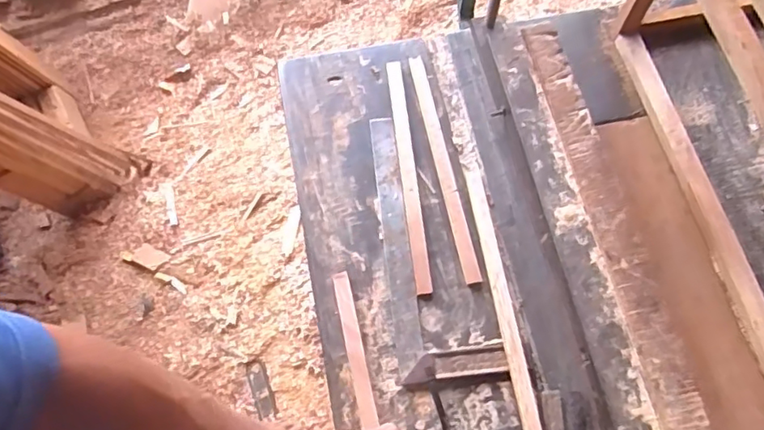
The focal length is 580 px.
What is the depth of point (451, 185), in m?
0.65
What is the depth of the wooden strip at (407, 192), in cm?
65.5
